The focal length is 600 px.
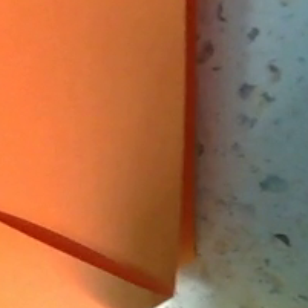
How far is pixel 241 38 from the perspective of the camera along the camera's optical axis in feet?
0.27

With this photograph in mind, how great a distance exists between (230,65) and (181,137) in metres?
0.01

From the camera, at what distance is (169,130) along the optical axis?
91mm

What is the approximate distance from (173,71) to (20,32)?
0.103ft

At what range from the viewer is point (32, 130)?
0.11 m

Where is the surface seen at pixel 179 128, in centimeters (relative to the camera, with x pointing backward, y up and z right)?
(-9.0, 0.4, 0.4)

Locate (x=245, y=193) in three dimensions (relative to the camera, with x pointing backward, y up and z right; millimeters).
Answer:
(-90, -6, 13)

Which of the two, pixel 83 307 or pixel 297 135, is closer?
pixel 297 135

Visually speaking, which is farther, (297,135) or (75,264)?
(75,264)

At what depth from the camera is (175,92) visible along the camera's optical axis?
0.291ft

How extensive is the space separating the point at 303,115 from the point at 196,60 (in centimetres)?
1.7

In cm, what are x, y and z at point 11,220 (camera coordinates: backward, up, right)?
(-11.8, -1.3, -2.9)

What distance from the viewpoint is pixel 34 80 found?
104 millimetres

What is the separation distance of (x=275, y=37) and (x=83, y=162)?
1.54 inches

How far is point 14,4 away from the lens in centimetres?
10.1

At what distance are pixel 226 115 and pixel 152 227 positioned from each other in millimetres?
23

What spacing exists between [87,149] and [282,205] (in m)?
0.03

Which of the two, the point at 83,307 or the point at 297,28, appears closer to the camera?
the point at 297,28

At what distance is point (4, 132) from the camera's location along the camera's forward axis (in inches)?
4.43

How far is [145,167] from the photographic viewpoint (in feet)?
0.31

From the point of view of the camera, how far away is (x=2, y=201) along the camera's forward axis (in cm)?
11.8
